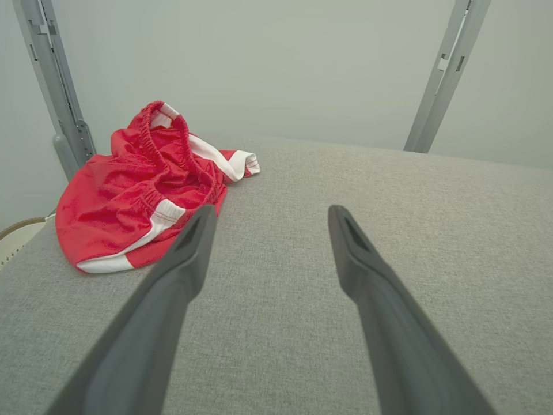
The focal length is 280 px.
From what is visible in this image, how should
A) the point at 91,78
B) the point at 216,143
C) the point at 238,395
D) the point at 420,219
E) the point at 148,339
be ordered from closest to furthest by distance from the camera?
the point at 148,339
the point at 238,395
the point at 420,219
the point at 216,143
the point at 91,78

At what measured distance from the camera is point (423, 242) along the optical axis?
304mm

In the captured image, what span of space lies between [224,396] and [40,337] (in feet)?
0.493

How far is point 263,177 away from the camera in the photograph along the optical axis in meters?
0.381

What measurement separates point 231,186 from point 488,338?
296 mm

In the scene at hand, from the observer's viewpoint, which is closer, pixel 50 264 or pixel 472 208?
pixel 50 264

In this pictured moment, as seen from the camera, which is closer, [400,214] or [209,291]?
[209,291]

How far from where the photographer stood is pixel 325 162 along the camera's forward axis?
0.435m

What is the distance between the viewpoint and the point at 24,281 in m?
0.240

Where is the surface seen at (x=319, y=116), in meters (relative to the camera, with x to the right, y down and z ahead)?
(0.120, -0.253, 0.778)

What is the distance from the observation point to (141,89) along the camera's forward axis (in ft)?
2.479

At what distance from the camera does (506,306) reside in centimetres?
25.3

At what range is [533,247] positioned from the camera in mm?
313

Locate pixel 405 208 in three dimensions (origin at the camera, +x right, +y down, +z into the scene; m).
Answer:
(0.157, 0.002, 0.348)

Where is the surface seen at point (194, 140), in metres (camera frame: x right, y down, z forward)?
(-0.106, -0.087, 0.356)

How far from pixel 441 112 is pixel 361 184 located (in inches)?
21.20

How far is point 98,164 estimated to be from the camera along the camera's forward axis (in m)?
0.298

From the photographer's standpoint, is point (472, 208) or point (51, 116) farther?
point (51, 116)

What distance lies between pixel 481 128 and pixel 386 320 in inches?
36.05

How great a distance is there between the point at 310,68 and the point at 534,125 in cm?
63.0

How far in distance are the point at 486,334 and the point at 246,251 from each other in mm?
214

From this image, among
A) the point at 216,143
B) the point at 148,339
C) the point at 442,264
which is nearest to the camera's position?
the point at 148,339

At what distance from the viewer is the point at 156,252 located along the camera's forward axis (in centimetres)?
25.6
